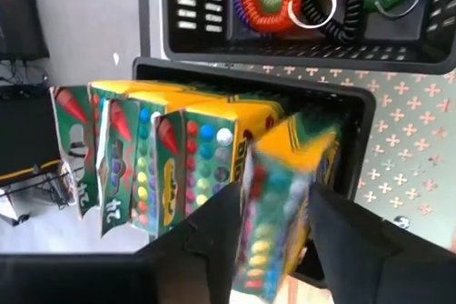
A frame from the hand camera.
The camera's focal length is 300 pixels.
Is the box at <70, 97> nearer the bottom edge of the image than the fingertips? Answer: No.
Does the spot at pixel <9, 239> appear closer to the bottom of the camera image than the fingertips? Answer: Yes.
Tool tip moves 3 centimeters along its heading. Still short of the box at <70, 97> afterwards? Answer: Yes.
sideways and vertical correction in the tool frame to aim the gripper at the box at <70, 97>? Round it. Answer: 4 inches to the left, then 1 inch up.
